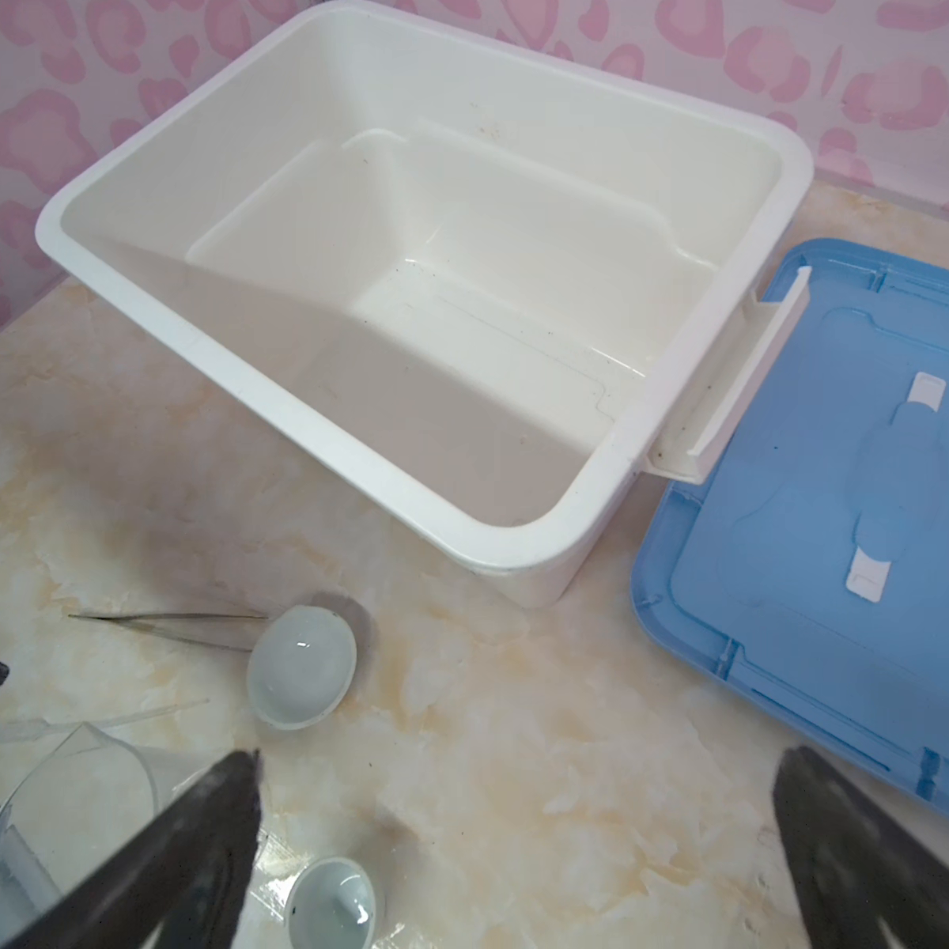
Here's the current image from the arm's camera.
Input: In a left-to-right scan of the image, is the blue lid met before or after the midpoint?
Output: After
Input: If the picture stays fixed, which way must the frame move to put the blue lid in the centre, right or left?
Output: Right
